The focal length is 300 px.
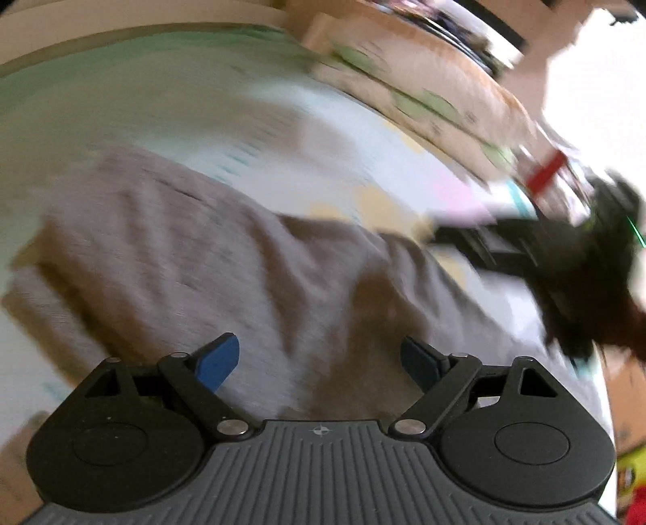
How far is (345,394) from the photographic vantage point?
7.62 inches

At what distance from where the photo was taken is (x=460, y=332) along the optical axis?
307 millimetres

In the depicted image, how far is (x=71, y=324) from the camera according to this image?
0.126 m

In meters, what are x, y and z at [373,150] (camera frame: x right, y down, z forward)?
(0.095, -0.215, 0.505)

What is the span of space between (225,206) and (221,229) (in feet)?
0.069

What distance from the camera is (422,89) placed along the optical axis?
0.632m

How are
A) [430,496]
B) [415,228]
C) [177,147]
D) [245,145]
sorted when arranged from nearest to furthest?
[430,496], [177,147], [245,145], [415,228]

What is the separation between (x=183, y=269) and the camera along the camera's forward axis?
167 mm

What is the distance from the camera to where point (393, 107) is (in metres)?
0.688

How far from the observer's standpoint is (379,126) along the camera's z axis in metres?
0.617

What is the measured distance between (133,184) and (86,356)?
11.6 centimetres

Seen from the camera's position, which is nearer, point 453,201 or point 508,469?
point 508,469

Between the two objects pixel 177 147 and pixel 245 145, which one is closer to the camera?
pixel 177 147

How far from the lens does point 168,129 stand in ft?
0.969

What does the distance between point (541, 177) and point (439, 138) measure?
80.9 centimetres

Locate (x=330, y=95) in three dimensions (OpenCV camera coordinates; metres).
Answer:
(0.022, -0.410, 0.620)

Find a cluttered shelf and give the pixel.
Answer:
(444, 24)

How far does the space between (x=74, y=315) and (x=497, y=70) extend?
2018 millimetres
